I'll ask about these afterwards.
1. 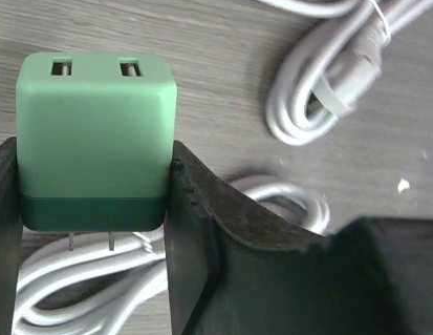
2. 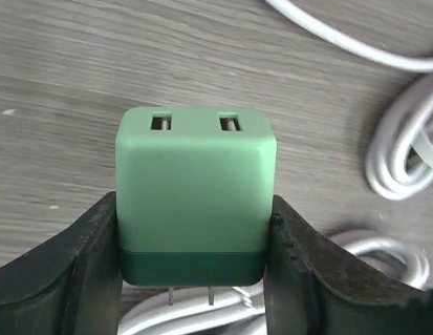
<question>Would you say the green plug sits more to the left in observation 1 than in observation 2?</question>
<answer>yes</answer>
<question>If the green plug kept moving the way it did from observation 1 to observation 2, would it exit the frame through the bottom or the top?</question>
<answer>the bottom</answer>
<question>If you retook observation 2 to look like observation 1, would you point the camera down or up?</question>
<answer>down</answer>
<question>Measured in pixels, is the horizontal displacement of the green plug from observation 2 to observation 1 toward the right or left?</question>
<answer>left</answer>
